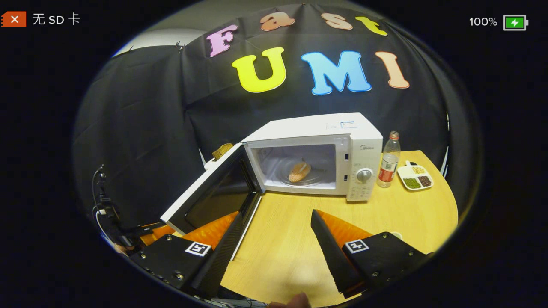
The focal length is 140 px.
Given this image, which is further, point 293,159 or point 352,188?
point 293,159

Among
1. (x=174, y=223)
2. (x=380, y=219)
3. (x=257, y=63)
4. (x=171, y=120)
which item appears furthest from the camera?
(x=171, y=120)

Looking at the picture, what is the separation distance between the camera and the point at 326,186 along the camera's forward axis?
0.414 meters

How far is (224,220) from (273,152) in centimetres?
49.1

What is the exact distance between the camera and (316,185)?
436mm

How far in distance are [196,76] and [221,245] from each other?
1.051 meters

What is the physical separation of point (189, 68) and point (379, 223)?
53.33 inches

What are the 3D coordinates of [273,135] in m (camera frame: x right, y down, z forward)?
(-0.003, -0.076, 0.416)

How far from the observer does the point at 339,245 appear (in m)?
0.071

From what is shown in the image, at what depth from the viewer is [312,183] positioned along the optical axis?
45.0 cm

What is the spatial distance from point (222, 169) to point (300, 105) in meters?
0.537

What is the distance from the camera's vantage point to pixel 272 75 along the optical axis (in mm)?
590

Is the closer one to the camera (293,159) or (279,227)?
(279,227)

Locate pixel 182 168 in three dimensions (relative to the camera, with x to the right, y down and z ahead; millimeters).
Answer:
(-771, 107, 949)

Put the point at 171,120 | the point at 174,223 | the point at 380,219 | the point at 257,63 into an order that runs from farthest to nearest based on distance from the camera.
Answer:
the point at 171,120
the point at 257,63
the point at 380,219
the point at 174,223

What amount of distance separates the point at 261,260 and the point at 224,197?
8.49 inches

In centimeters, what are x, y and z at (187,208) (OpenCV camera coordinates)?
(-15.9, 10.6, 19.5)

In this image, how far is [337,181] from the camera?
14.64 inches

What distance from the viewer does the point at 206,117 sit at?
82.5 centimetres

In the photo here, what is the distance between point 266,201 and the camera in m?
0.474

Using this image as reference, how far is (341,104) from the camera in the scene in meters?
0.578

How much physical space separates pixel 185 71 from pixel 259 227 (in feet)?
3.794

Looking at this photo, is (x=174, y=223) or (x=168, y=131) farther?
(x=168, y=131)
